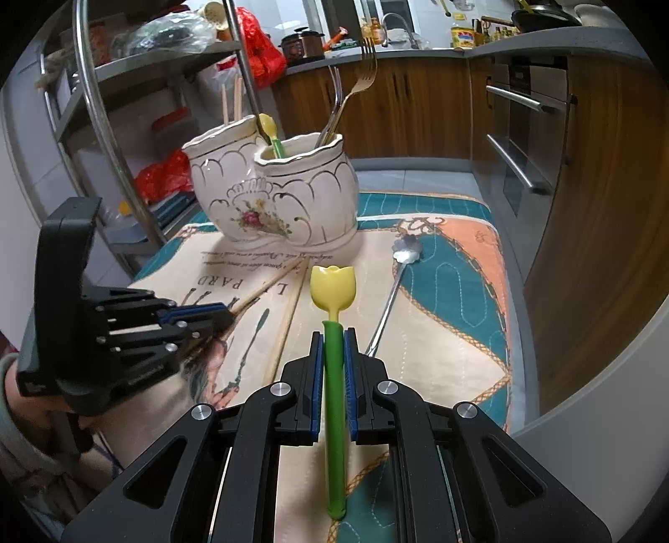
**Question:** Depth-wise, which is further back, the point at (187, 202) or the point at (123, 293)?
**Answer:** The point at (187, 202)

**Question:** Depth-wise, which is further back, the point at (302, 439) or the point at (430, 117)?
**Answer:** The point at (430, 117)

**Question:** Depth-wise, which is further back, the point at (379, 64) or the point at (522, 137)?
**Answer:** The point at (379, 64)

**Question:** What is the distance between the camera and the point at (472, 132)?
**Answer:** Around 117.5 cm

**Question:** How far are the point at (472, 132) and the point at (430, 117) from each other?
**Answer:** Around 26.6 cm

